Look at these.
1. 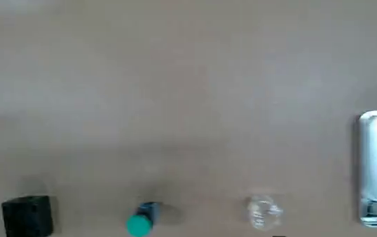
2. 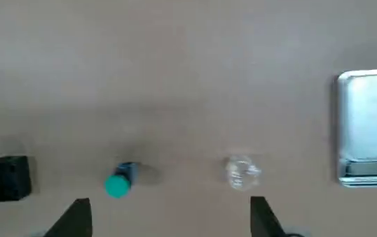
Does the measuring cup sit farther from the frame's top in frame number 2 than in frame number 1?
No.
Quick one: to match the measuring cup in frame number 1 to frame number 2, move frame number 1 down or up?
Up.
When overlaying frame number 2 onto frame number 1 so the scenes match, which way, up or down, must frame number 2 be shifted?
Down.
